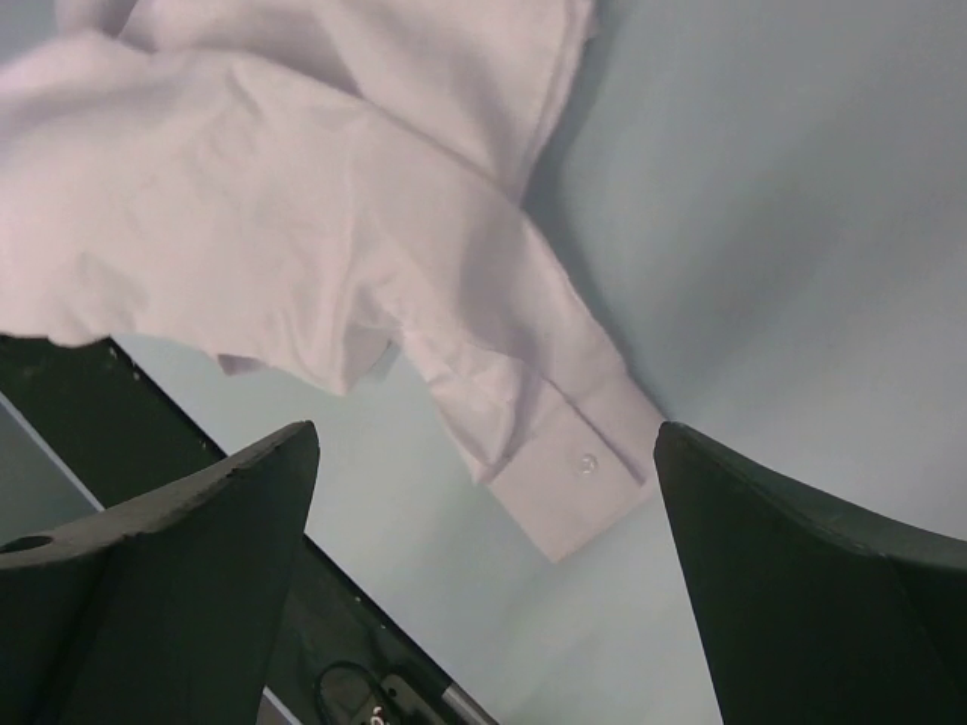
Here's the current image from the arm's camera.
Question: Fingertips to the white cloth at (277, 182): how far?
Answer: 191 mm

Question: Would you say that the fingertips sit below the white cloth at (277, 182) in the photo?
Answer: yes

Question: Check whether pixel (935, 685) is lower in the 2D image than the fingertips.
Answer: yes

